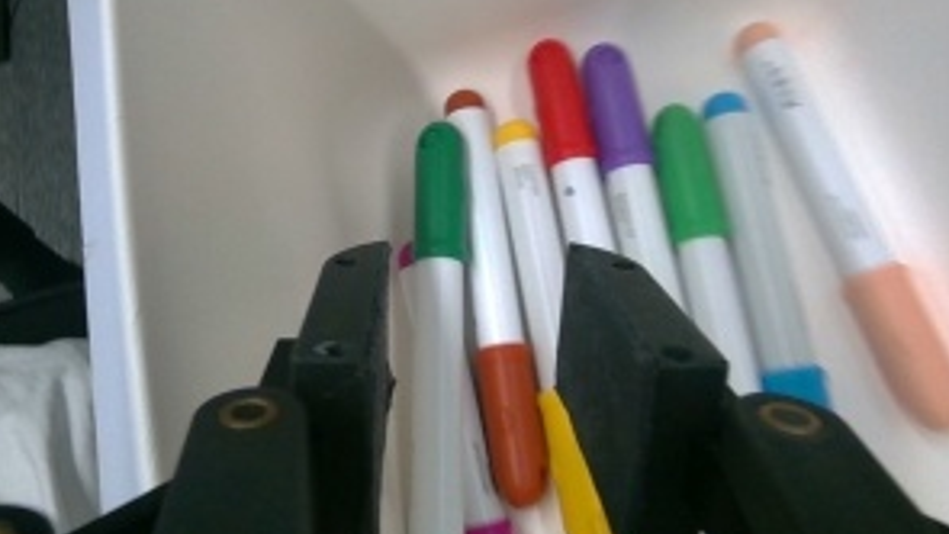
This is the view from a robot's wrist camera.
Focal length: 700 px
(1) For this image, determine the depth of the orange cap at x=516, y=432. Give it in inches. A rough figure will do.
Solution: 8 inches.
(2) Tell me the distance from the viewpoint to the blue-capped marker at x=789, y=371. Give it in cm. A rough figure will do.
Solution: 19 centimeters.
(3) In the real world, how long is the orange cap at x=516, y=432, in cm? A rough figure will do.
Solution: 5 centimeters.
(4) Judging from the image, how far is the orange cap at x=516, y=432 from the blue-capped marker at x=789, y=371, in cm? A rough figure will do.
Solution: 8 centimeters.
